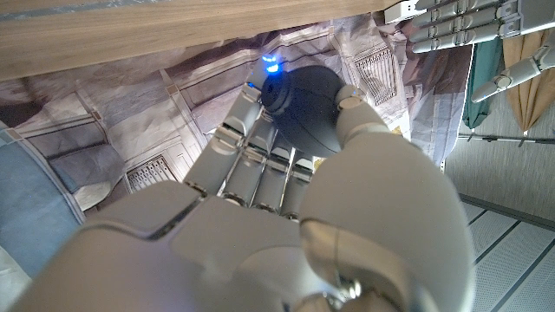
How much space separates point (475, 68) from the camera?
4.542 ft

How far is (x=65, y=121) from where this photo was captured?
0.457 metres

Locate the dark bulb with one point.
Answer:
(308, 108)

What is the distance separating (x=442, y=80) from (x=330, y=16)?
2.128 ft

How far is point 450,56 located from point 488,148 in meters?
1.323

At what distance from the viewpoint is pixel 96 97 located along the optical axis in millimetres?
456

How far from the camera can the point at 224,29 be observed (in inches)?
18.49

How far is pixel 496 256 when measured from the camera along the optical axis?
1.354 meters

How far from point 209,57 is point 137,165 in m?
0.325

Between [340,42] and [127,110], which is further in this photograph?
[340,42]

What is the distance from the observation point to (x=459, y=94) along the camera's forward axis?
860 mm

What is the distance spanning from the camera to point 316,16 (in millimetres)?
573

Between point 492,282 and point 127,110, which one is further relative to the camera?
point 492,282

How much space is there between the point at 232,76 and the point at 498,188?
2.321m

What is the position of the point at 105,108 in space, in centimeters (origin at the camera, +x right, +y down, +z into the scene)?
(-42.0, -12.0, 46.4)

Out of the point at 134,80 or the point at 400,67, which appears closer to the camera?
the point at 134,80

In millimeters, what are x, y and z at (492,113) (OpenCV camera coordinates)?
(1711, -366, 1570)

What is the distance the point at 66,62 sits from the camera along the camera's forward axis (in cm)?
40.4
